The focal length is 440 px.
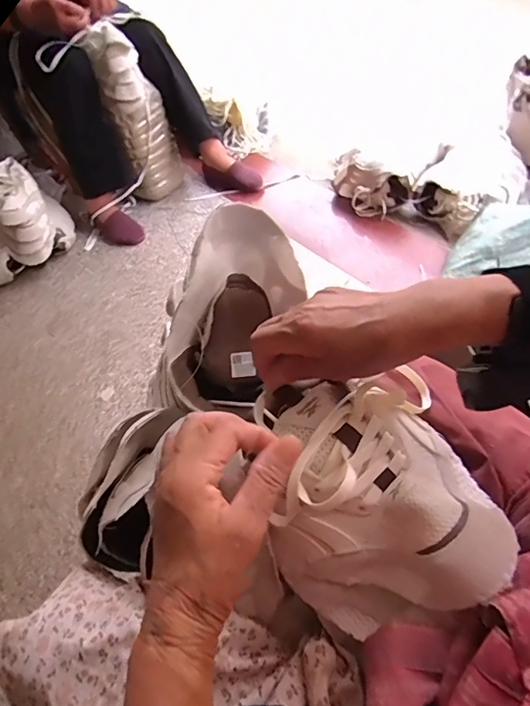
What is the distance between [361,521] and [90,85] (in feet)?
4.16

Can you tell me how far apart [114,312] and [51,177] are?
74.1 centimetres

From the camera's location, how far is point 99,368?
1050 millimetres

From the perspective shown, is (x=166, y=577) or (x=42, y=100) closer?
(x=166, y=577)

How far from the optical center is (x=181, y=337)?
405 mm

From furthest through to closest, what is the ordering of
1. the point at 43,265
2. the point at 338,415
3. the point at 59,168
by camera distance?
the point at 59,168 → the point at 43,265 → the point at 338,415

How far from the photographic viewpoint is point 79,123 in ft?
3.90

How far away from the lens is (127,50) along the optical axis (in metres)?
1.08

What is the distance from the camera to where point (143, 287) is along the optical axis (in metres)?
1.18

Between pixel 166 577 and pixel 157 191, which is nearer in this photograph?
pixel 166 577

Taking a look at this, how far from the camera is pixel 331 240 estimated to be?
4.125 feet

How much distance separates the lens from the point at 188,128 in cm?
130.6

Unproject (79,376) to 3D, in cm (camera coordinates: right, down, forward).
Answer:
(-44.1, 5.6, 105.2)

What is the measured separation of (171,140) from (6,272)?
61.5 cm

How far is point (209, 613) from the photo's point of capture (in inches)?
9.08

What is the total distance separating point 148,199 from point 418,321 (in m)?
1.29

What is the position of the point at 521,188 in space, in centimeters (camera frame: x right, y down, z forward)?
(67.7, -43.4, 116.6)

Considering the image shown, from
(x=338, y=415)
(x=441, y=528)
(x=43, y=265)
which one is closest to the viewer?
(x=441, y=528)

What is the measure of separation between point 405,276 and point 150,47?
2.948 feet

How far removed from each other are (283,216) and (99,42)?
2.073 ft

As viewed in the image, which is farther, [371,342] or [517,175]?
[517,175]

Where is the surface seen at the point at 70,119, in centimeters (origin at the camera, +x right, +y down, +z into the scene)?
(-52.2, -62.8, 118.5)

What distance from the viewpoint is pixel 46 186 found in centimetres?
154.3
